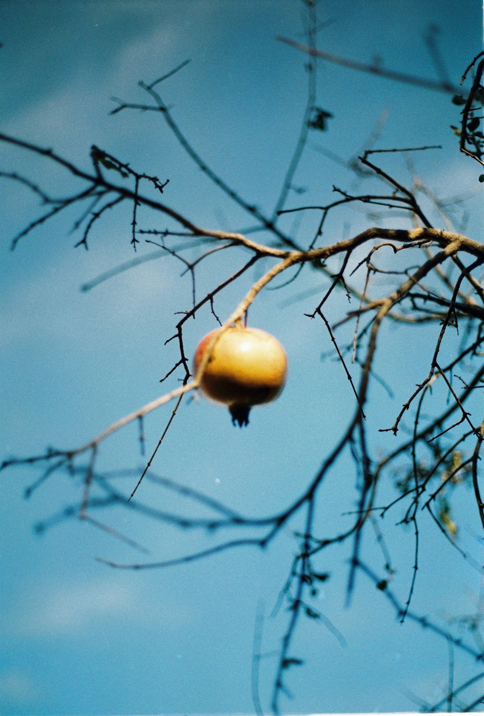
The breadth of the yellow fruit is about 3.2 in.
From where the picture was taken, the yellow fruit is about 30.5 in away.
